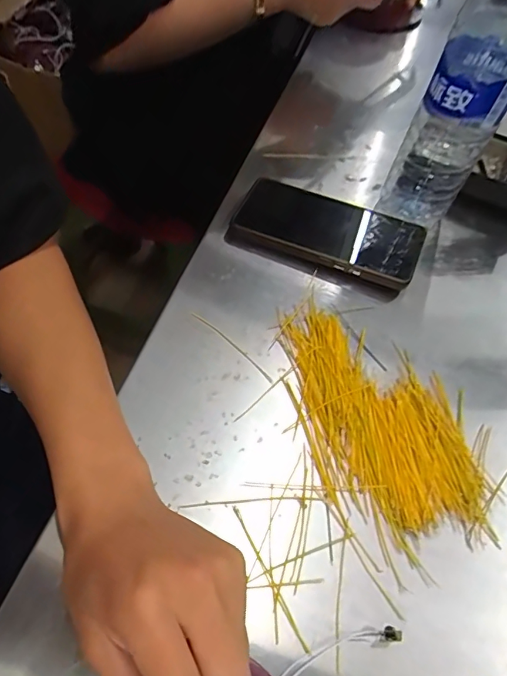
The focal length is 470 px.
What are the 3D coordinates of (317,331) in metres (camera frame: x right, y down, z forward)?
(0.049, 0.000, 0.388)

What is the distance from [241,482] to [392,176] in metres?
0.326

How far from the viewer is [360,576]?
279 mm

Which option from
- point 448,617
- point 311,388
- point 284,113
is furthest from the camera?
point 284,113

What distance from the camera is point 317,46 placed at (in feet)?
2.691

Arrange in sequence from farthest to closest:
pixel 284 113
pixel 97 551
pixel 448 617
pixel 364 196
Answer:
pixel 284 113
pixel 364 196
pixel 448 617
pixel 97 551

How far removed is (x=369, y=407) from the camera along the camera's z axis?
34.6 centimetres

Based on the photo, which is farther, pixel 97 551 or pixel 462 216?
pixel 462 216

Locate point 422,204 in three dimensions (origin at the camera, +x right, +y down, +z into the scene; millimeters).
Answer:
(147, -112, 472)

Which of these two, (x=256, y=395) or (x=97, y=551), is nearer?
(x=97, y=551)

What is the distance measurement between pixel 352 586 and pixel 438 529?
0.233ft

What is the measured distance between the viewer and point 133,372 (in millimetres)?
344

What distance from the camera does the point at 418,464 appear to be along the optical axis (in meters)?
0.327

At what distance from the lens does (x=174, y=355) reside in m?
0.367

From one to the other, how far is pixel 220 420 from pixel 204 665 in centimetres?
17.0

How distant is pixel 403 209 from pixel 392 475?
271mm

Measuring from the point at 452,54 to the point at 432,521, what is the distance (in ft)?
1.173

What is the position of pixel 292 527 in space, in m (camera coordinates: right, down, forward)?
(0.025, 0.124, 0.291)

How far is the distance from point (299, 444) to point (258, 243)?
0.198 m

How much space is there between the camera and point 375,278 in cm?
42.8

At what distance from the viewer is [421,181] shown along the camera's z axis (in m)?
0.456

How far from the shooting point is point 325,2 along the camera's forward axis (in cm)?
62.8

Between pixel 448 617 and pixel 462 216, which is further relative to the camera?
pixel 462 216
